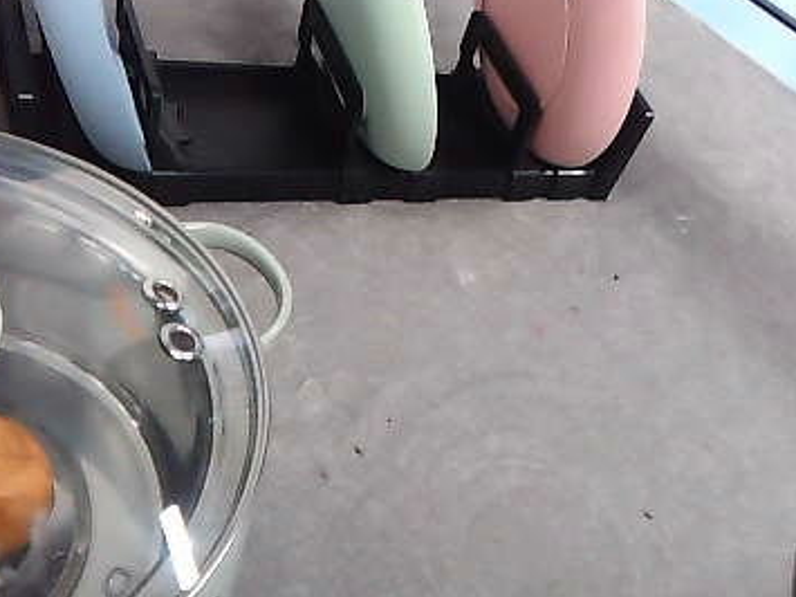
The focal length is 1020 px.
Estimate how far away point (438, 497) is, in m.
0.53
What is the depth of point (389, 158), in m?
0.65
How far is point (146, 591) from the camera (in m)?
0.32
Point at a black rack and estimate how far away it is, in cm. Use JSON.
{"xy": [236, 131], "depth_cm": 67.3}
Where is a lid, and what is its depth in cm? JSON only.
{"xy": [77, 366], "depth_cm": 45.8}
